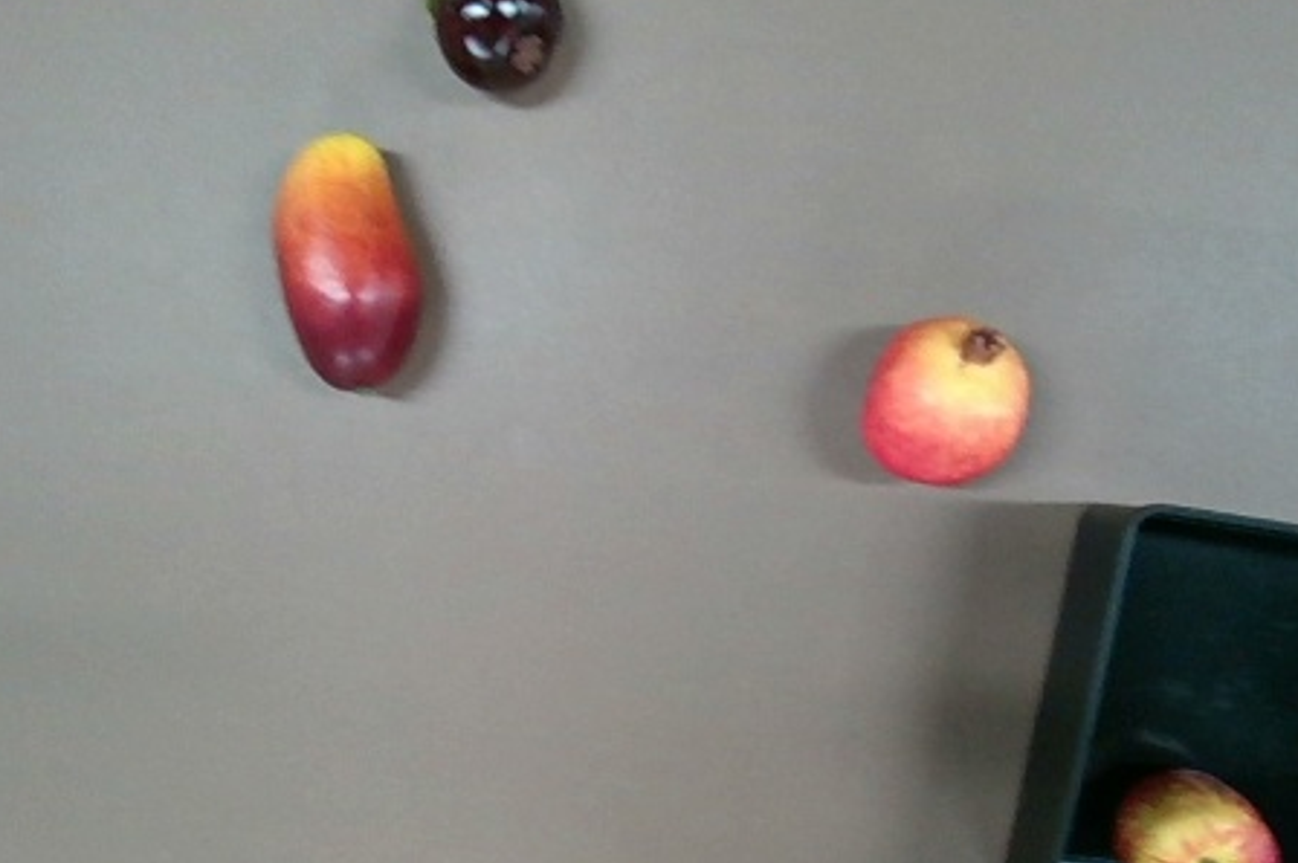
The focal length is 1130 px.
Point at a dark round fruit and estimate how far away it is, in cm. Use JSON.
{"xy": [496, 13], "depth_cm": 50.8}
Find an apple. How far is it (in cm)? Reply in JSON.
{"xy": [1192, 841], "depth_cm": 54.1}
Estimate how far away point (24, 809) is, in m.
0.643
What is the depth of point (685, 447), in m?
0.585
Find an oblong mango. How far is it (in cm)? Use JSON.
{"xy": [343, 238], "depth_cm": 52.4}
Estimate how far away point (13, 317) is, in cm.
59.5
